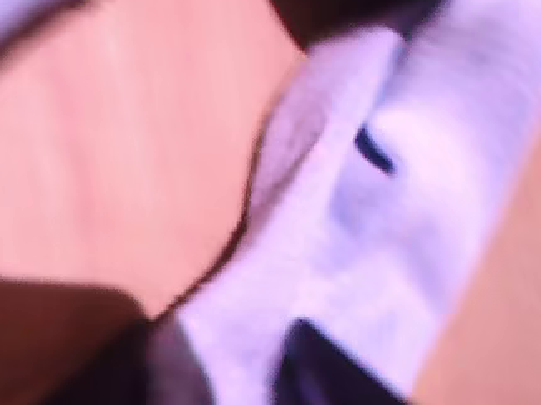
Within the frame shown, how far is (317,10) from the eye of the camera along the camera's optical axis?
0.525ft

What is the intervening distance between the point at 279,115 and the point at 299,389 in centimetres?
5.7

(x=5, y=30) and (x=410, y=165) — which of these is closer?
(x=5, y=30)

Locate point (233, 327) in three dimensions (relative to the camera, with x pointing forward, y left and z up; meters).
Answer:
(0.117, 0.006, -0.019)

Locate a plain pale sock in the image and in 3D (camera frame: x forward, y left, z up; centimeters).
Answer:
[424,117], at (13.9, -2.8, 1.6)

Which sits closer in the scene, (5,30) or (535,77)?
(5,30)

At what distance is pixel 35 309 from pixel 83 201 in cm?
2.1

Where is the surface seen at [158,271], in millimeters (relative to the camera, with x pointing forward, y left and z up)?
(141, 21, -13)

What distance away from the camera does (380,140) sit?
0.448 ft

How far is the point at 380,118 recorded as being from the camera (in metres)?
0.136

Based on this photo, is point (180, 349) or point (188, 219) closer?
point (180, 349)

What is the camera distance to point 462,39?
0.136 m

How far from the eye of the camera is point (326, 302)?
13.7cm

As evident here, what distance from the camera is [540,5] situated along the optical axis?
13.9cm

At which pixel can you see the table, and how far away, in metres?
[82,196], 0.132 metres

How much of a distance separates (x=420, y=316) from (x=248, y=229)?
4.1 centimetres

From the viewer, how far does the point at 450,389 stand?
0.182 metres

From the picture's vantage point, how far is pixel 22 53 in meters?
0.126

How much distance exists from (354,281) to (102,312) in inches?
1.82
